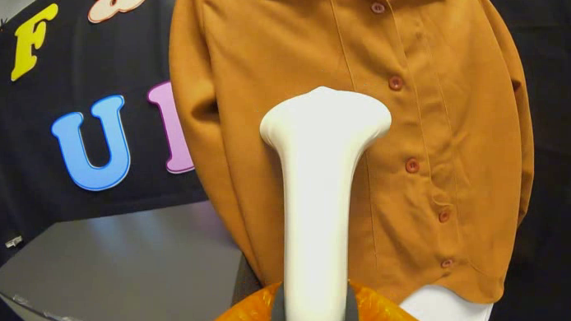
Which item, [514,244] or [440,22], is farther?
[514,244]

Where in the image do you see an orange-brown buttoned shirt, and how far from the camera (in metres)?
(377, 59), 0.250 metres

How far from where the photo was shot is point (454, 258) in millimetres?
284

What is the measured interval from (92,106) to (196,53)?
70.9 centimetres

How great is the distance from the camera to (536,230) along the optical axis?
0.500 meters

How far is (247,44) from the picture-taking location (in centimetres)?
24.5

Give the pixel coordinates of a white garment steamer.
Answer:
[321,191]

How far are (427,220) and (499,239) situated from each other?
15.1 cm

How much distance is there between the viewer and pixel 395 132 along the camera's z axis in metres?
0.263

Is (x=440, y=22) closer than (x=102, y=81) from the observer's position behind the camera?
Yes

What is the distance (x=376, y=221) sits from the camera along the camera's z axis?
0.273 m

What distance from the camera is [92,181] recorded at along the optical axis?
0.739 meters

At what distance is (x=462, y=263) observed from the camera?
0.941 feet

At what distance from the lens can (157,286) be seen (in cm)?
22.1

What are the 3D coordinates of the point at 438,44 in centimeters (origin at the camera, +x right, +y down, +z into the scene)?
(17.1, -15.8, 24.9)

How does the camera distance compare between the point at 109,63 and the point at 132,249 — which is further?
the point at 109,63

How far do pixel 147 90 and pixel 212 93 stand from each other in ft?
2.068

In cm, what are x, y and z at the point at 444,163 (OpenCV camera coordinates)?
(18.1, 0.3, 27.0)

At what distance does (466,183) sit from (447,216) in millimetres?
51
